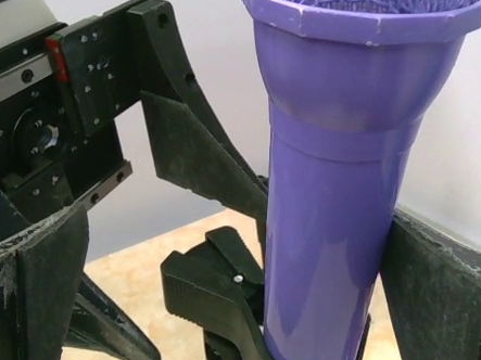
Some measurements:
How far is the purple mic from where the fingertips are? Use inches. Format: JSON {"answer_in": 3.4}
